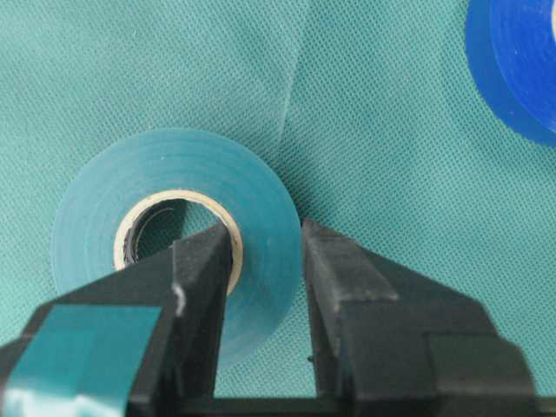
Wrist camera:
Operator: Depth ordering question: the spot at (16, 33) in front of the spot at (199, 365) relative to the camera?
Robot: no
Operator: Depth ordering question: the spot at (372, 241) in front of the spot at (256, 167) relative to the camera?
Robot: no
Operator: Depth ordering question: the spot at (237, 314) in front of the spot at (452, 253) relative to the camera?
Robot: yes
Operator: What's the camera's distance to the spot at (415, 16)?
Robot: 18 centimeters
Operator: What's the 3D distance the spot at (237, 314) to the spot at (16, 33)?
Robot: 11 centimeters
Operator: How far is the spot at (415, 16) located from the spot at (452, 253)?
Robot: 8 centimeters
Operator: What's the distance between the spot at (199, 365) and the spot at (372, 241)?
Robot: 9 centimeters
